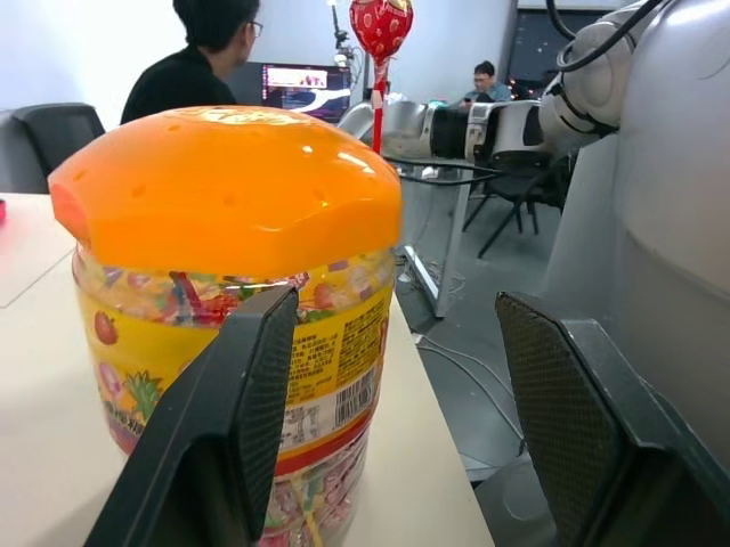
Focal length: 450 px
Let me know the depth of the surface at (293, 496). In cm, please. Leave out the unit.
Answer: 19.8
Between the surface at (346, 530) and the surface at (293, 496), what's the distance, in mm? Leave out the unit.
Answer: 62
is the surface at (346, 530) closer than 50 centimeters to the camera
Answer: yep
